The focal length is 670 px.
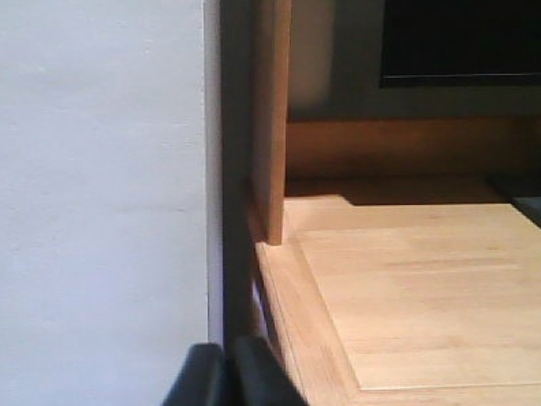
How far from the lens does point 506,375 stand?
52.3 centimetres

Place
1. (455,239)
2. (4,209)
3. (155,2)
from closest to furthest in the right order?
1. (155,2)
2. (4,209)
3. (455,239)

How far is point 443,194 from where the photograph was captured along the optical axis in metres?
0.906

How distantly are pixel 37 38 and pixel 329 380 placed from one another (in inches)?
16.49

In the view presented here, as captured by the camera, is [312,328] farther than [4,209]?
No

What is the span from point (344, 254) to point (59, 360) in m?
0.350

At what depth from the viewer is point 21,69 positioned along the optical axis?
2.133 feet

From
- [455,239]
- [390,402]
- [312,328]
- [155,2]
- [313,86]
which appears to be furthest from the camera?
[313,86]

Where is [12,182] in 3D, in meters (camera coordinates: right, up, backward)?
(-0.269, 0.022, -0.690)

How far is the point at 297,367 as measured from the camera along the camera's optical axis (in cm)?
52.4

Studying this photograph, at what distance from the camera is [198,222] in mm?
726

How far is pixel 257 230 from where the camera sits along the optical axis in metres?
0.784

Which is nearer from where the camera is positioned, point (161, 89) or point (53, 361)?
point (161, 89)

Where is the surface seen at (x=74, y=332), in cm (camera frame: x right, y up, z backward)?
(-22.4, -14.9, -75.7)

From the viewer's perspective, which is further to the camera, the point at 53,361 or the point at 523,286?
the point at 53,361

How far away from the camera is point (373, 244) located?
2.466ft

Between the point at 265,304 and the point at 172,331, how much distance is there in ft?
0.534

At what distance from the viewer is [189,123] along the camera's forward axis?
0.687 metres

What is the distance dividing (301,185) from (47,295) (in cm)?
37.6

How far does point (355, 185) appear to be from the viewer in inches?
36.95

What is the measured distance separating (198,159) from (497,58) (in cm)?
34.9

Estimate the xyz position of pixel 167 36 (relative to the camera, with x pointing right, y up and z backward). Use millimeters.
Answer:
(-100, 162, -655)

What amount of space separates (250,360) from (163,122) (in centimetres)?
59.5
